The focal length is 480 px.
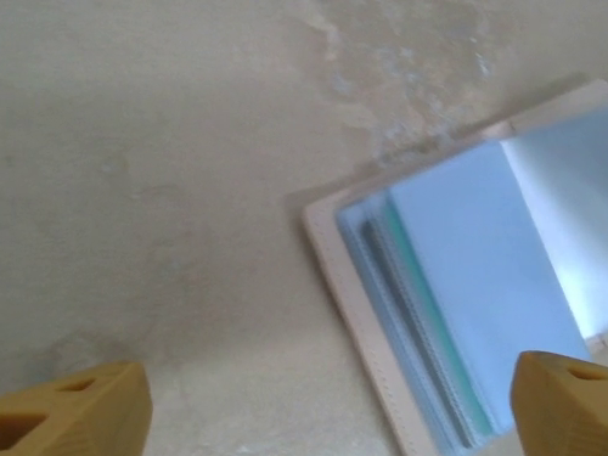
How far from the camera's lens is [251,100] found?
16.3 cm

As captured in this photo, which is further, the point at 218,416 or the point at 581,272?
the point at 581,272

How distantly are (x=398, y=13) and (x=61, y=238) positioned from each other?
149 mm

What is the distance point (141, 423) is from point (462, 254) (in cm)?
12.1

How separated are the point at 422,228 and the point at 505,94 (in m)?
0.08

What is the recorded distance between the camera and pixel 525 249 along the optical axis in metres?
0.18

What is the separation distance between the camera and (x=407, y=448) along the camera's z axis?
166 mm

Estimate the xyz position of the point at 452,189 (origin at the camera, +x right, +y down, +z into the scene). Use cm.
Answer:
(5.5, -1.4, 17.2)

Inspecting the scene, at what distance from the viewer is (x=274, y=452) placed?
154 mm

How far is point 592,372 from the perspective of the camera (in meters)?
0.08

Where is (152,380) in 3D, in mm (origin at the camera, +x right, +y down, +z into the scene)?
(-45, 45, 145)

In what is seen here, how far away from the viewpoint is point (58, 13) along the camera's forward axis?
0.14 m

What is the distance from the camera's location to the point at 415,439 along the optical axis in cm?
16.8

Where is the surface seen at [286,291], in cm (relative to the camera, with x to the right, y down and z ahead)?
(-0.6, 2.1, 16.1)

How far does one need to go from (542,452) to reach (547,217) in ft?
0.40

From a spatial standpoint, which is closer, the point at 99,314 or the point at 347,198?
the point at 99,314

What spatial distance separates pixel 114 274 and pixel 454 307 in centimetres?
11.4

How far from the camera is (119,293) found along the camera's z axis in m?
0.14

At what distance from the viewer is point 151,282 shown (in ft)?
0.48

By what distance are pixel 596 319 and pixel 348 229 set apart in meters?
0.11

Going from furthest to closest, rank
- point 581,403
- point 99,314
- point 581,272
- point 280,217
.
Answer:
point 581,272 > point 280,217 > point 99,314 > point 581,403

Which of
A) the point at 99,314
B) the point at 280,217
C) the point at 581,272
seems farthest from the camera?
the point at 581,272
